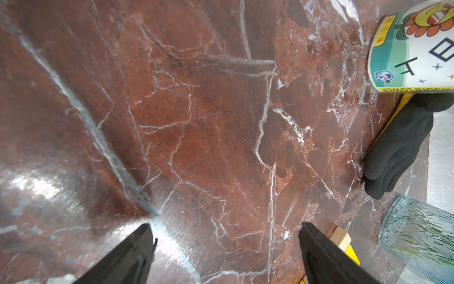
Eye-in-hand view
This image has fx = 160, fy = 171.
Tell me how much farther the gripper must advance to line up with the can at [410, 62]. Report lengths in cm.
approx. 10.5 cm
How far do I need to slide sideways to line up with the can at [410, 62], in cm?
right: 17.7 cm
